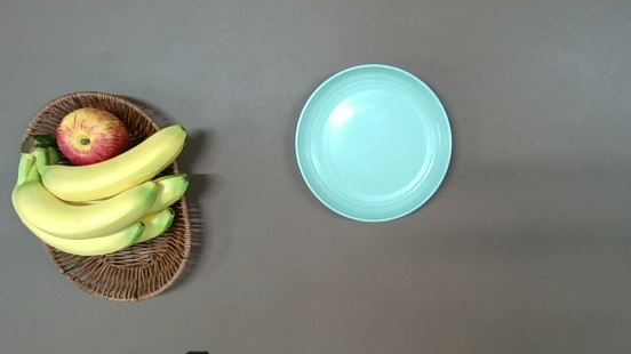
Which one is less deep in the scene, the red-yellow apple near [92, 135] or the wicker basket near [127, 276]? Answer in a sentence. Comparing the red-yellow apple near [92, 135] and the wicker basket near [127, 276], the smaller distance from the camera belongs to the red-yellow apple.
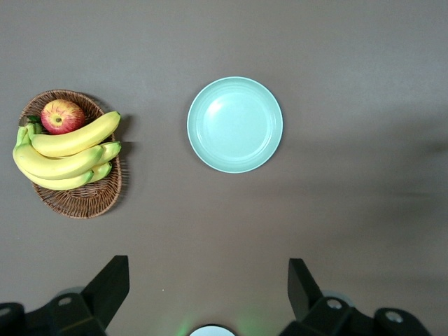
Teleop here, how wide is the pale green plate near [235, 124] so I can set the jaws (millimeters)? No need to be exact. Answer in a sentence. Width-wise, the pale green plate near [235, 124] comes in at 200 mm.
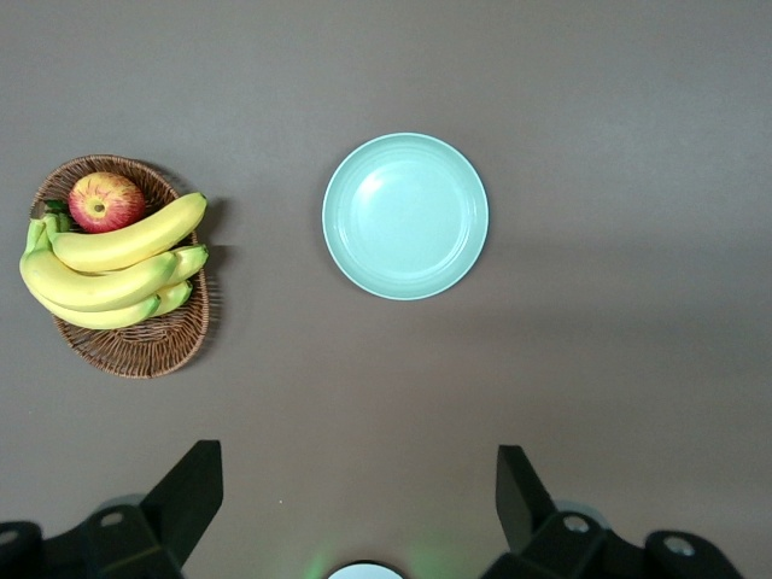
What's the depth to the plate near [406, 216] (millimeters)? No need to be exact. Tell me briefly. The scene depth at the plate near [406, 216] is 576 mm.
